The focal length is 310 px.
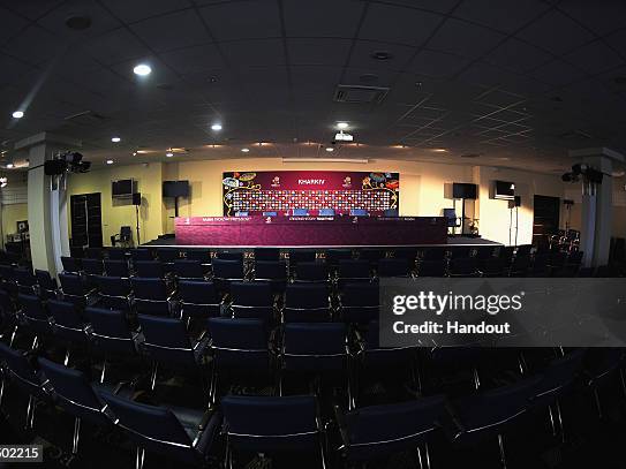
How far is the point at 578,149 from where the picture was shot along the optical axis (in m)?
7.68

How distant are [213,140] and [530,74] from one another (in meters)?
6.66

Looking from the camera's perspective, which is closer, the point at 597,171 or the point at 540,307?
the point at 540,307

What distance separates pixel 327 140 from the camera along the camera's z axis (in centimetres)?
801

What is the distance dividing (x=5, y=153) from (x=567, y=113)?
1314 centimetres

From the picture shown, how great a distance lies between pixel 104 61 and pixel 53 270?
18.2 ft

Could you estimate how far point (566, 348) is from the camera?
3.49 m

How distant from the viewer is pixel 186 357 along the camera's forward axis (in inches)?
105

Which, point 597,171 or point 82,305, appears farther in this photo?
point 597,171

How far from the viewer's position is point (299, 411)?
62.0 inches

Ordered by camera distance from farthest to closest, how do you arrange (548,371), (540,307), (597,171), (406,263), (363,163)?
(363,163)
(597,171)
(406,263)
(540,307)
(548,371)

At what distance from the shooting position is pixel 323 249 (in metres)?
8.37

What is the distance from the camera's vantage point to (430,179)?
41.9 feet

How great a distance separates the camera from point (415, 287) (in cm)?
369

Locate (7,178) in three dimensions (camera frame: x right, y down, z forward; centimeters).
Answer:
(-1236, -229, 1256)

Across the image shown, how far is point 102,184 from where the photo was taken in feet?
44.5

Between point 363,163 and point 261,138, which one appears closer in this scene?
point 261,138

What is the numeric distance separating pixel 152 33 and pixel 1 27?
1277 mm

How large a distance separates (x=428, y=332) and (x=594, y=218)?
7.53 meters

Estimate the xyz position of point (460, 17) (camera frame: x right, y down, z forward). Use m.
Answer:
(1.31, -1.92, 2.71)

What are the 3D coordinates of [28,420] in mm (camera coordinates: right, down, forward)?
(-2216, 1444, 2415)

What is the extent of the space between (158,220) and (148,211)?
0.65 meters

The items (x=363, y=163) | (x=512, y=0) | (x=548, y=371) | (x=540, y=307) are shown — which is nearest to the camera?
(x=548, y=371)
